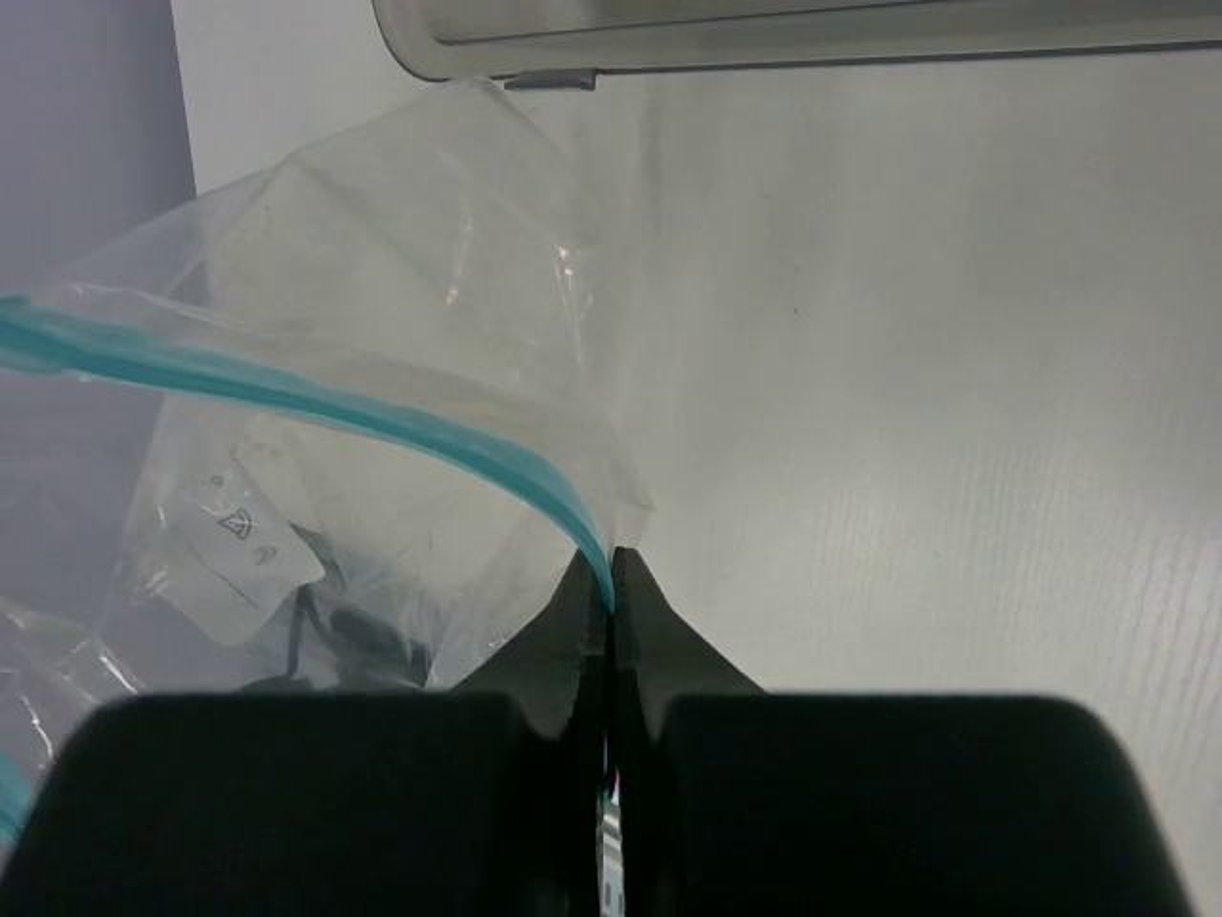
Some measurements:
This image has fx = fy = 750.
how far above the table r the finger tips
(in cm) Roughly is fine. 18 centimetres
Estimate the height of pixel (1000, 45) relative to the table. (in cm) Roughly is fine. 9 centimetres
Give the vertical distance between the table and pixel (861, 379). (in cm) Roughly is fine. 0 centimetres
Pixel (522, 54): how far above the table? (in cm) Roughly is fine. 9 centimetres
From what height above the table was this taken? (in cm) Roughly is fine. 29 centimetres
